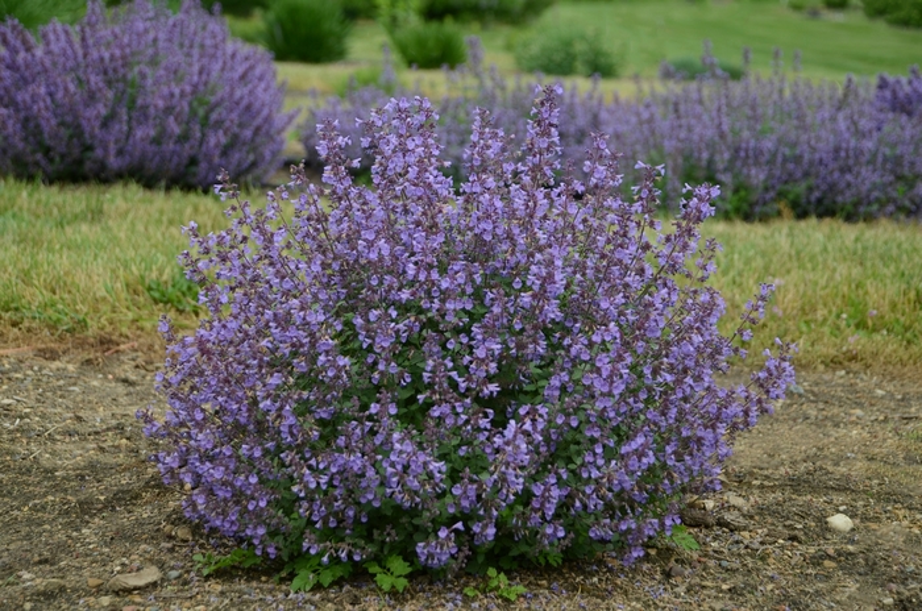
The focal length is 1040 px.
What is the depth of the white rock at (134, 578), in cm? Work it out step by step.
Edge pixels: (107, 587), (162, 573)
Physical span: about 14.6 cm
Span in pixels = sqrt((162 - 107)^2 + (587 - 573)^2) = 57 px
Depth = focal length * physical span / span in pixels = 1040 * 14.6 / 57 = 266.4 cm
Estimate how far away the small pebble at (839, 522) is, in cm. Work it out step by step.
Edge pixels: (826, 522), (853, 522)
Physical span: about 8.3 cm
Span in pixels = 853 - 826 = 27 px
Depth = focal length * physical span / span in pixels = 1040 * 8.3 / 27 = 319.7 cm
